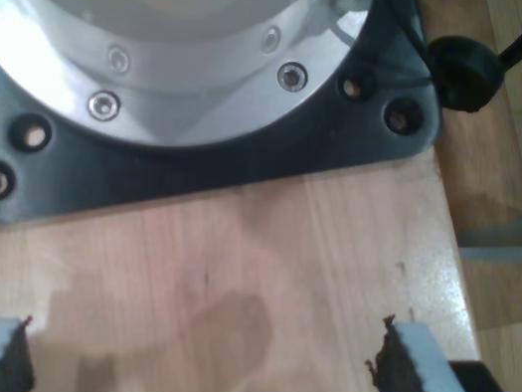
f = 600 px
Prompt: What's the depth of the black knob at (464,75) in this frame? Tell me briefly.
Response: The black knob at (464,75) sits 0.191 meters from the camera.

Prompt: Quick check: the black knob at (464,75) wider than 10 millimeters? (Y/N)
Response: Y

